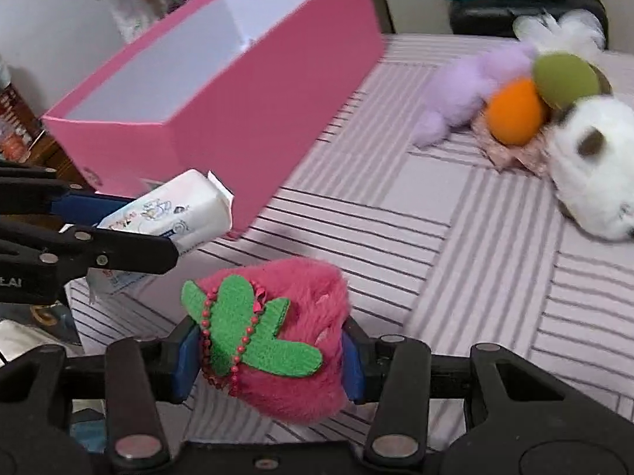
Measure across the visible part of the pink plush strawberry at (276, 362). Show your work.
Actual size ≈ 5.3 cm
Edges: (259, 264), (287, 423)
Size in the image = √((287 − 259)² + (423 − 264)²) = 161 px
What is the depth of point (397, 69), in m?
0.411
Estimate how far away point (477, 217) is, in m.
0.255
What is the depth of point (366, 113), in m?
0.375
